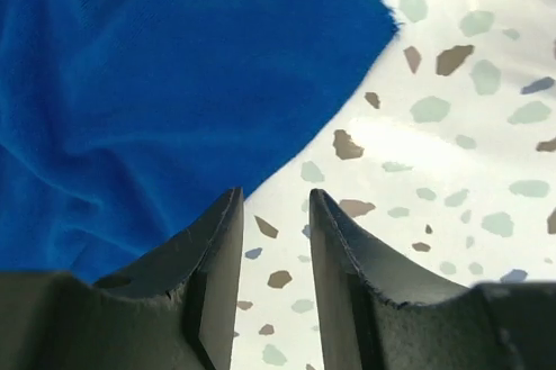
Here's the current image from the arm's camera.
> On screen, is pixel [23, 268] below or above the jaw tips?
Below.
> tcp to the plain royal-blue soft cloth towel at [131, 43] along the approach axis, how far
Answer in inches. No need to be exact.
Approx. 4 in.
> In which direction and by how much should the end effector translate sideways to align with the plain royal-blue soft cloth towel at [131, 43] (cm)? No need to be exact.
Left: 7 cm.
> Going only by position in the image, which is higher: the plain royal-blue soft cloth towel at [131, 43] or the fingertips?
The plain royal-blue soft cloth towel at [131, 43].
